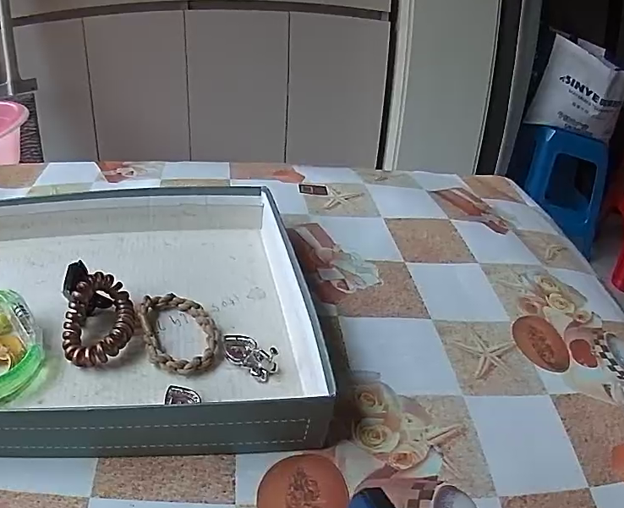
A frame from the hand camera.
is pixel (45, 8) behind pixel (167, 198) depth-wise
Reply YES or NO.
Answer: YES
is pixel (171, 297) behind pixel (505, 208) depth-wise
Reply YES or NO.
Answer: NO
So is pixel (226, 21) further from the camera than 1.1 m, would you say? Reply YES or NO.
Answer: YES
Please tell me the depth of pixel (146, 81) as seen from the camera. Give it in meters.
Answer: 1.42 m
How far is pixel (473, 101) from where the picture was taken, in meters?
Answer: 1.42 m
How far is pixel (226, 21) located from pixel (473, 101), in meters?
Answer: 0.72 m
